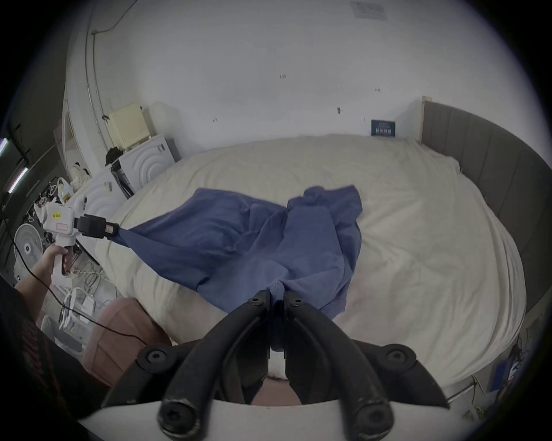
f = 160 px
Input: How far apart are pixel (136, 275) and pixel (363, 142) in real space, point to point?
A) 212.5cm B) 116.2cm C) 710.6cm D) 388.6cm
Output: B)
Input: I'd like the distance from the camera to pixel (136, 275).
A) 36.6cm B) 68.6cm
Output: A)
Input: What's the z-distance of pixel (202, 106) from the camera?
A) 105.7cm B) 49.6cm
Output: A)
